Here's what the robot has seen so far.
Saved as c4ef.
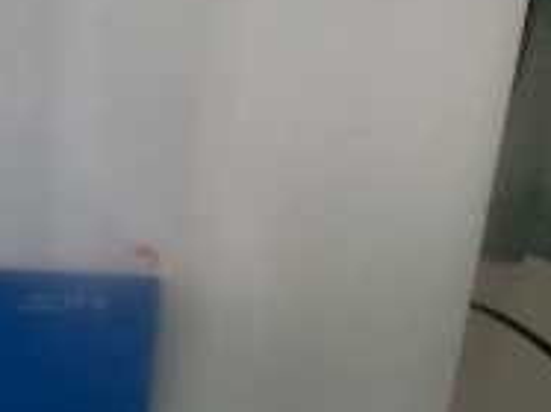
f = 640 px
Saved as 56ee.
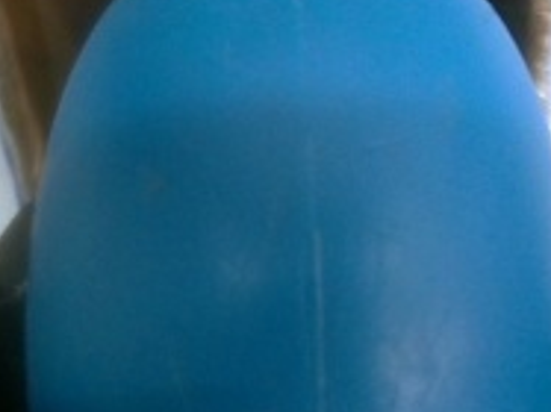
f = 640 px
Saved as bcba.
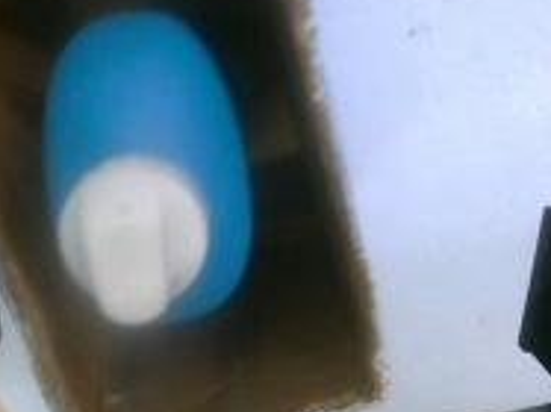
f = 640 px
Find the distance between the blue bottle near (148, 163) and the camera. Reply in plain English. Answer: Maybe 13.4cm.
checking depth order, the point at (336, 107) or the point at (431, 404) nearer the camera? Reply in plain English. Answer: The point at (336, 107) is the nearer one.
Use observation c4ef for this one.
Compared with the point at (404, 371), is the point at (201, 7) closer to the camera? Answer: Yes.
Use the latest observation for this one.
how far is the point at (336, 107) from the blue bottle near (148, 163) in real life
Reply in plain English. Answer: That's roughly 20.3cm.
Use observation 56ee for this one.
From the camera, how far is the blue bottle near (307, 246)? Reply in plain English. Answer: The camera is 6.3cm from the blue bottle near (307, 246).
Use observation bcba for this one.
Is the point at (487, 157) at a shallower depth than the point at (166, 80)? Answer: No.
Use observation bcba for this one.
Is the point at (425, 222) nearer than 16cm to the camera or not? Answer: No.
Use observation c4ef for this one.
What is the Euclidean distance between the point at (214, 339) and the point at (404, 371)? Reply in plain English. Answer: The distance is about 9.1cm.
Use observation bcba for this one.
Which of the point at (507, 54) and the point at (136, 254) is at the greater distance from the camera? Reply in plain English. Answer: It would be the point at (507, 54).
